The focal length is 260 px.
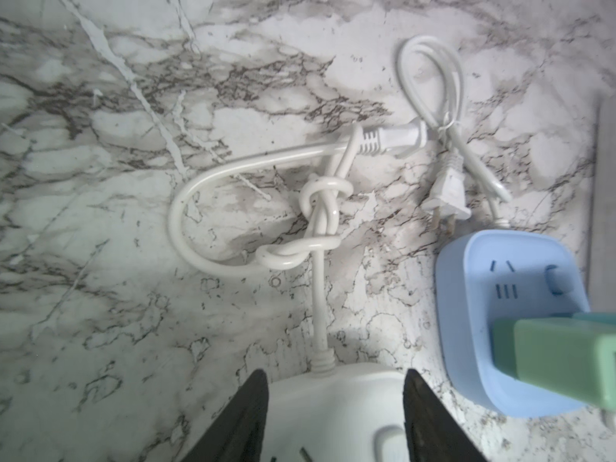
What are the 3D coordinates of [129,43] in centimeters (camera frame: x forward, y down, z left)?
(15.4, -9.7, 9.7)

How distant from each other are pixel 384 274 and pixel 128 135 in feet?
0.507

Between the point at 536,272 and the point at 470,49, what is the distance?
0.648ft

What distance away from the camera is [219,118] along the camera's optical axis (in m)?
0.154

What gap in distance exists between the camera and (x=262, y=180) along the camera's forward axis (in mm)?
151

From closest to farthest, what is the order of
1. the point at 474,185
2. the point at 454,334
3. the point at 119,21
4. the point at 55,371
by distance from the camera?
the point at 55,371 → the point at 454,334 → the point at 119,21 → the point at 474,185

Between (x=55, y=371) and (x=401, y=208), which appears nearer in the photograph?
(x=55, y=371)

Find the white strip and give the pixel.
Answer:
(333, 403)

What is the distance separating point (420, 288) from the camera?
0.509 ft

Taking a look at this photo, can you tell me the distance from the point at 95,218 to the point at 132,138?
42 mm

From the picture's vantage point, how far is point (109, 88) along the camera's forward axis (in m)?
0.145

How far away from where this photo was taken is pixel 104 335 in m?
0.118

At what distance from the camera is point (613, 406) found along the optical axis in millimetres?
81

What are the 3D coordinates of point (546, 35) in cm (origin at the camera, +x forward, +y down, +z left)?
(26.3, -20.2, -26.2)

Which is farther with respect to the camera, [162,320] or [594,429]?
[594,429]

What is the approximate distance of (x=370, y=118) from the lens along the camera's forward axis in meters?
0.179

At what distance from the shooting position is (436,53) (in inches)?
8.15

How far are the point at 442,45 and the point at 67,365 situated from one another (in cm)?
29.2
